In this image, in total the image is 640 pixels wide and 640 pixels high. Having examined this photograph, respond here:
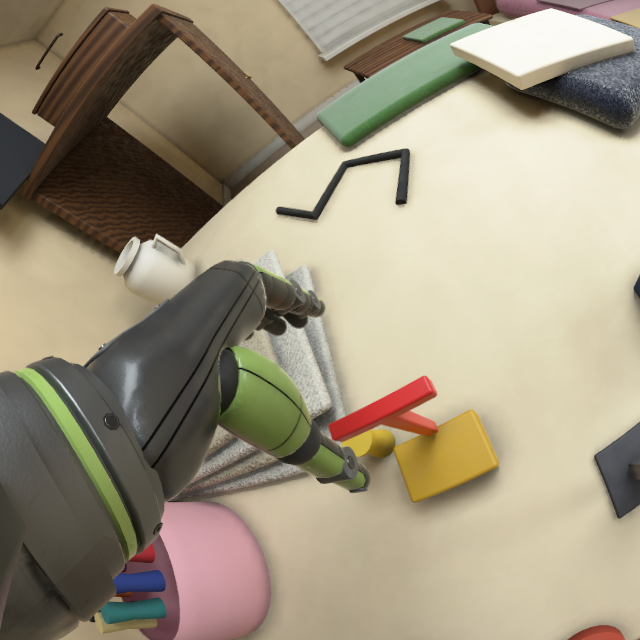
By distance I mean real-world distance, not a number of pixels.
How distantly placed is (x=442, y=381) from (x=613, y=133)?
703mm

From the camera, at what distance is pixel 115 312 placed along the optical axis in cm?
120.1

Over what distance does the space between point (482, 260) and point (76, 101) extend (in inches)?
51.68

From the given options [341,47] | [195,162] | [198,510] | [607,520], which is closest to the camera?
[607,520]

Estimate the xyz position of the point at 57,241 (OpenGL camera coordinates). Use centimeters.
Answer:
(-116.6, 34.9, -104.8)

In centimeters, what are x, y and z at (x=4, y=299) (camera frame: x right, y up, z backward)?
(-111.8, 7.3, -73.2)

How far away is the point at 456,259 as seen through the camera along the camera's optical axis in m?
0.555

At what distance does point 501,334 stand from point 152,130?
10.413 ft

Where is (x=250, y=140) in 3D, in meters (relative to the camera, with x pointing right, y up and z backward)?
(-0.687, 1.774, -2.757)

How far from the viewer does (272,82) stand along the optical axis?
2338 mm

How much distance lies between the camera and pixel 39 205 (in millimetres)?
1005

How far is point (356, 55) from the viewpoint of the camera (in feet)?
7.432

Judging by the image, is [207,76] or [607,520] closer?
[607,520]

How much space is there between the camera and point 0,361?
0.645m

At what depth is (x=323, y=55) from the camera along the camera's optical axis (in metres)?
2.108

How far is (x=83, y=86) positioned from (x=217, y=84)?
6.736 ft

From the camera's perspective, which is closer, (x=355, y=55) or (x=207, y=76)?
(x=207, y=76)

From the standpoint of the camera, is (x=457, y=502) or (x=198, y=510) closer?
(x=457, y=502)

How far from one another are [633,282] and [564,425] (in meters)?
0.266

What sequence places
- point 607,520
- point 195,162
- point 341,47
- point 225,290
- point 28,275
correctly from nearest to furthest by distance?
point 225,290
point 607,520
point 28,275
point 341,47
point 195,162

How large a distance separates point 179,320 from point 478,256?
56.5cm

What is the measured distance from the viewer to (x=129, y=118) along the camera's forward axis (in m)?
2.051

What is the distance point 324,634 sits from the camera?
38.2 centimetres
